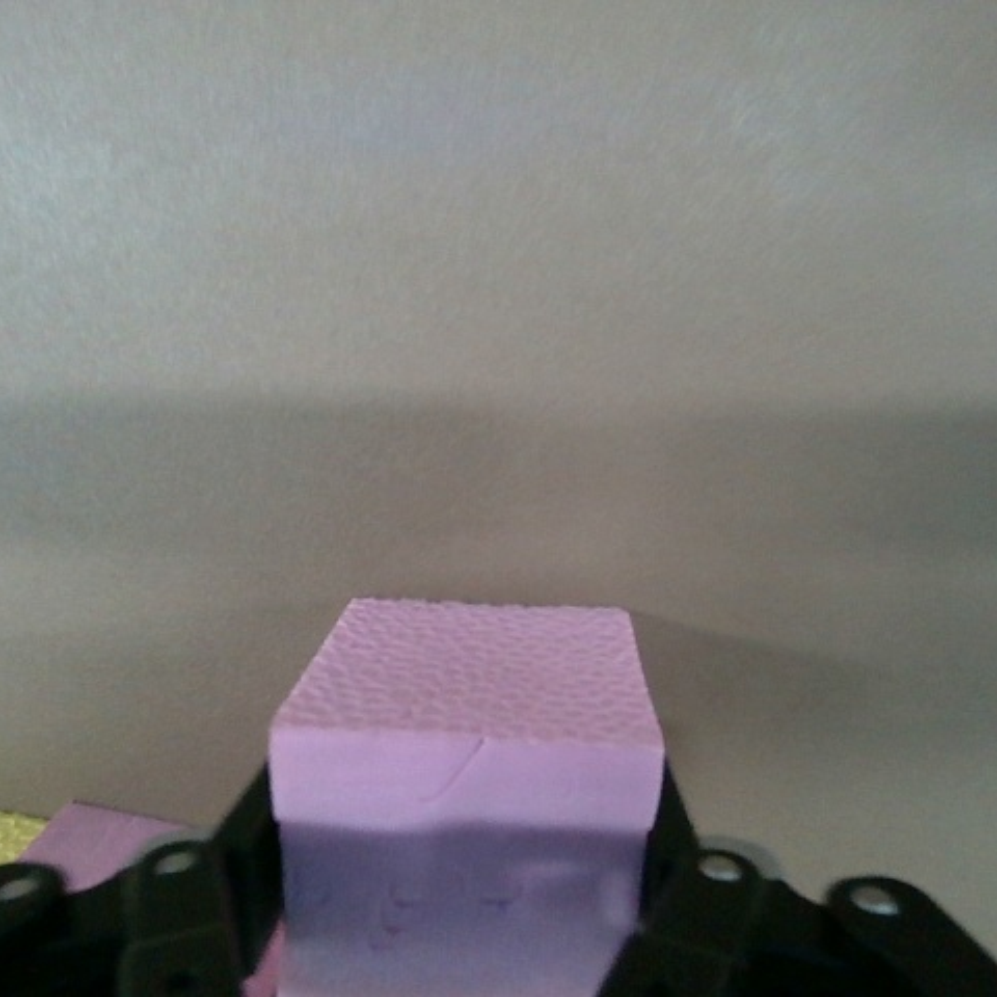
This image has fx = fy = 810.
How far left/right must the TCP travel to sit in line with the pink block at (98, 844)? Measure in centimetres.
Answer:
Estimate: 8.2 centimetres left.
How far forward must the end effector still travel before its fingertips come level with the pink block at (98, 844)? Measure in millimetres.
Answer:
That'd be 10 millimetres.
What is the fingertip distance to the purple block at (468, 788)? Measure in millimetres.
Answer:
50 millimetres.
